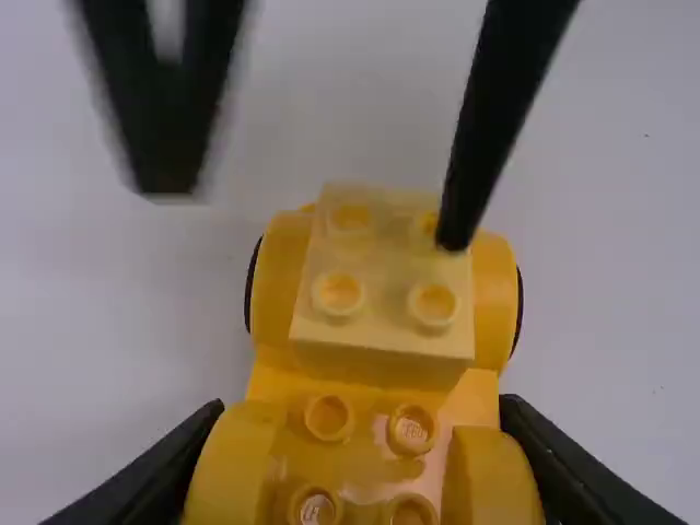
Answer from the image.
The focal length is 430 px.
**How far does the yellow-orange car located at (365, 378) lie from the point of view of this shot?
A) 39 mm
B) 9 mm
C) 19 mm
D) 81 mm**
D

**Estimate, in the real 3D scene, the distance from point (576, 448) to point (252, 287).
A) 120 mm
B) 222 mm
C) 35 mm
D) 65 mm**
D

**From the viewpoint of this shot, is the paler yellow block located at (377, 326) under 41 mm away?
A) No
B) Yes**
A

